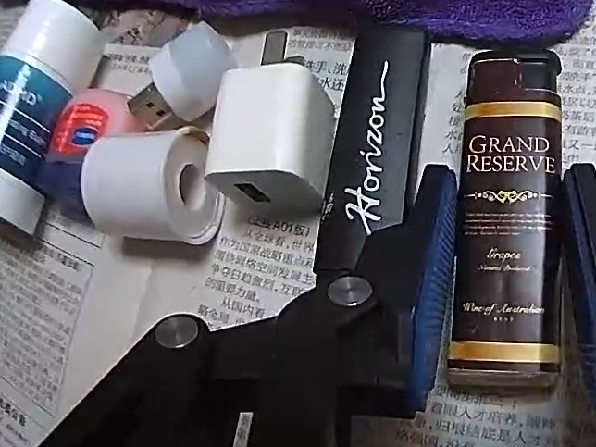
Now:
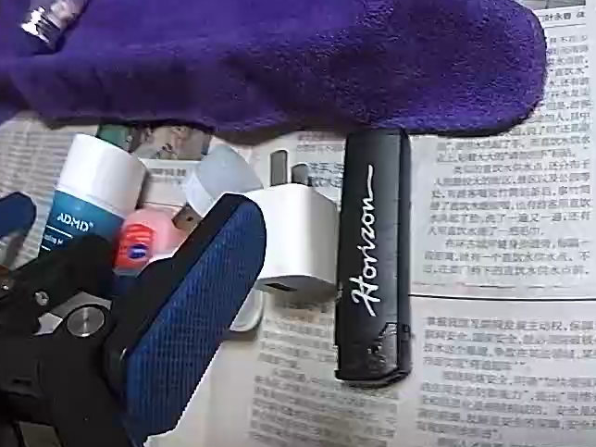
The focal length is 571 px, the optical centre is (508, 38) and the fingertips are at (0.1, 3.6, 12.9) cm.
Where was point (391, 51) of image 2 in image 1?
out of view
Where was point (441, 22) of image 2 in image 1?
out of view
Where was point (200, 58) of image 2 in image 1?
out of view
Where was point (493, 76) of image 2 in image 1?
out of view
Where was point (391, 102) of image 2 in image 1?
out of view
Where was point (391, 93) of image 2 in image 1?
out of view
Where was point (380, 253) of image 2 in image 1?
[387, 162]
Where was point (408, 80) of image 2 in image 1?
out of view
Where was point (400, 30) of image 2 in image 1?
out of view
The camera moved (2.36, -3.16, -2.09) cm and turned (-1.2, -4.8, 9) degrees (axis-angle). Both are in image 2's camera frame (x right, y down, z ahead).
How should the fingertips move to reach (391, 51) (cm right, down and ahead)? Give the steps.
Same point in image 1: out of view, so can't triangulate
Estimated depth ≈ 17.0 cm
Right of the camera = (x - centre x) · depth / focal length = (391 - 508) · 17.0 / 571 = -3.5 cm
Down from the camera = (y - centre y) · depth / focal length = (51 - 38) · 17.0 / 571 = 0.4 cm
Offset = (right, down, depth) - fingertips = (-3.5, 0.4, 17.0) - (0.1, 3.6, 12.9) = (-3.6, -3.2, 4.1) cm
Between the fingers? no
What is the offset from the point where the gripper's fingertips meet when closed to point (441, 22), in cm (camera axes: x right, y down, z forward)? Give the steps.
Same point in image 1: out of view, so can't triangulate
Estimated depth ≈ 17.2 cm
Right of the camera = (x - centre x) · depth / focal length = (441 - 508) · 17.2 / 571 = -2.0 cm
Down from the camera = (y - centre y) · depth / focal length = (22 - 38) · 17.2 / 571 = -0.5 cm
Offset = (right, down, depth) - fingertips = (-2.0, -0.5, 17.2) - (0.1, 3.6, 12.9) = (-2.1, -4.1, 4.3) cm
Between the fingers? no
